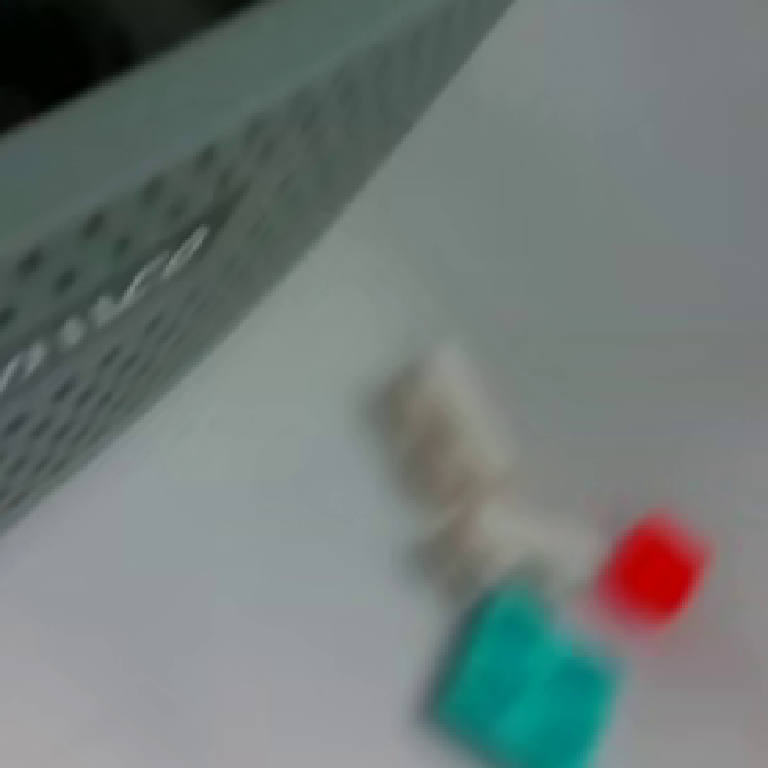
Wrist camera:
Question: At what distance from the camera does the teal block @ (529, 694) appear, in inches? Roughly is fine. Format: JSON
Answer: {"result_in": 13}

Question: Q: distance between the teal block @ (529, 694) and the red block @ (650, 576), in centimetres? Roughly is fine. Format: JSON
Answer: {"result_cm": 5}

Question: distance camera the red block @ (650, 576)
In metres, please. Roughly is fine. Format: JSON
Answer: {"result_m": 0.37}

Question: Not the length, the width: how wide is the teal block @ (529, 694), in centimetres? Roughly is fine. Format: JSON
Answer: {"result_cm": 3}

